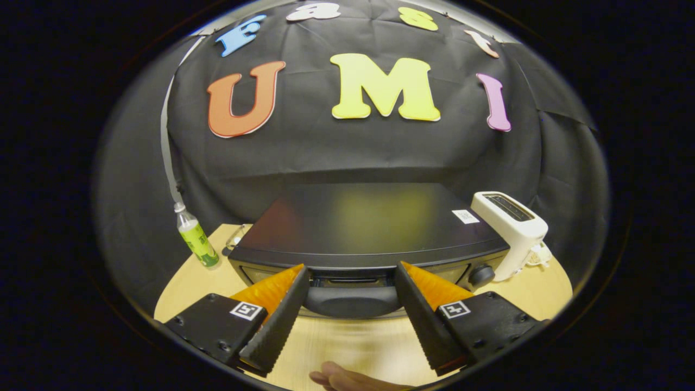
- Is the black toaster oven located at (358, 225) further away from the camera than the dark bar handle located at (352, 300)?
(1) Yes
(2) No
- (1)
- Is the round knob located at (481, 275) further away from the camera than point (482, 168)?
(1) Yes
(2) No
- (2)
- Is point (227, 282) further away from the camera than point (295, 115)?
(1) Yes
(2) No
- (2)
